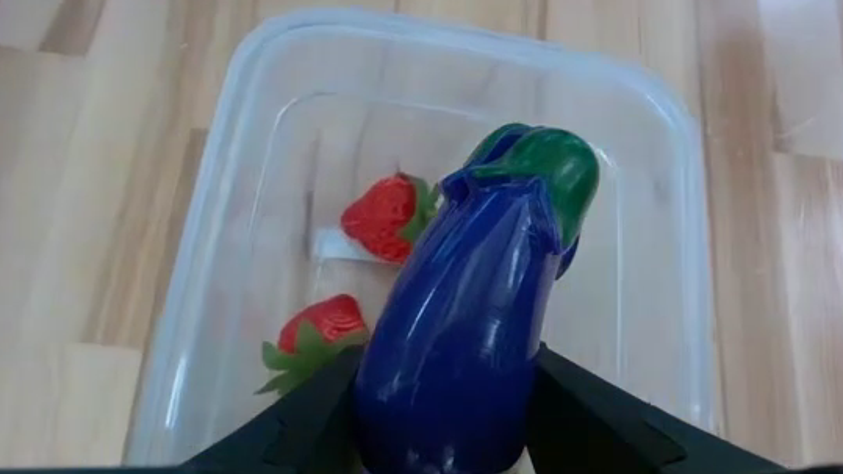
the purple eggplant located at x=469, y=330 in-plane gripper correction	right by 2 mm and up by 20 mm
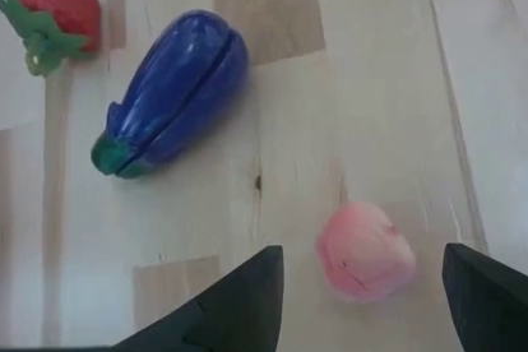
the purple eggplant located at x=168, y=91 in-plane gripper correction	left by 66 mm and up by 36 mm
